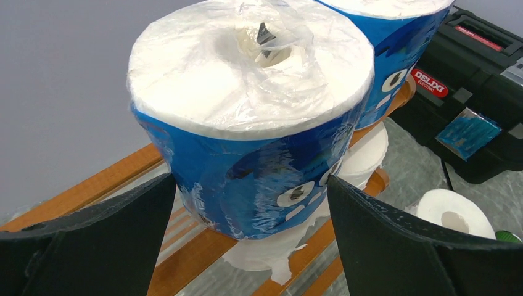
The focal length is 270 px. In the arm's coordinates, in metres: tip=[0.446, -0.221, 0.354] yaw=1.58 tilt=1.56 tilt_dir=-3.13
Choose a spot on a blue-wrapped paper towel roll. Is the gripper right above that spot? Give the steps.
Blue-wrapped paper towel roll: pixel (251, 73)
Spot straight below the gripper: (249, 180)
Gap right in the picture ~ -0.001 m
Gap up in the picture ~ 0.009 m
Picture right, in the arm's axes = (cos(yaw), sin(yaw)) = (cos(1.58), sin(1.58)) = (-0.009, 1.000)
Picture up, in the arm's axes = (-sin(yaw), cos(yaw)) = (-1.000, -0.009)
Move = gap right * picture right + gap up * picture up = -0.001 * (-0.009, 1.000) + 0.009 * (-1.000, -0.009) = (-0.009, -0.001) m
Target = tip + move = (0.446, -0.221) + (-0.009, -0.001) = (0.437, -0.222) m
Distance to move = sqrt((-0.009)**2 + (-0.001)**2) = 0.009 m
Lined up (within 0.02 m)? 0.009 < 0.02, so yes
